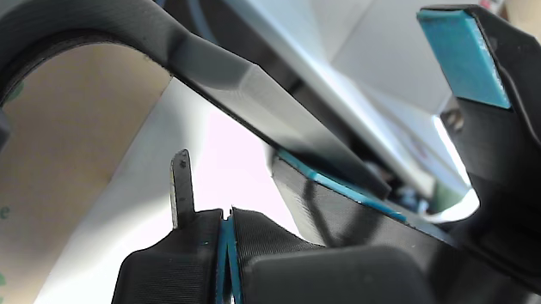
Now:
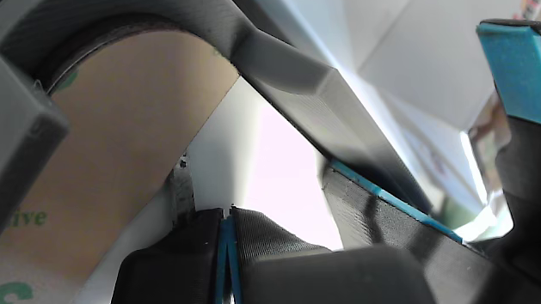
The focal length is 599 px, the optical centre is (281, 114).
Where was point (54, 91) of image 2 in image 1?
[5, 102]
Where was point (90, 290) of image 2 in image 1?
[57, 278]
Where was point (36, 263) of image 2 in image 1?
[5, 253]
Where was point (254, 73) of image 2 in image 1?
[189, 74]
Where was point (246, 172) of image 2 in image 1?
[193, 164]
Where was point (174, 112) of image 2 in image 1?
[115, 114]
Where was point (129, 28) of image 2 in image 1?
[66, 44]
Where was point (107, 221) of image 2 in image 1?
[65, 214]
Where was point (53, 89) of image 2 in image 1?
[4, 100]
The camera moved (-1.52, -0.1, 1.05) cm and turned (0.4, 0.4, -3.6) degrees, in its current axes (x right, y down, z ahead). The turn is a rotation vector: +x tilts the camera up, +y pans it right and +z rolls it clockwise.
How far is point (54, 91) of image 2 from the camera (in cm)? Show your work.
In image 1: (5, 102)
Lens distortion: too large to triangulate
Depth ≈ 8.4 cm
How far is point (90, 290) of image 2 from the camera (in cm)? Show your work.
In image 1: (57, 278)
Lens distortion: too large to triangulate
Depth ≈ 11.0 cm
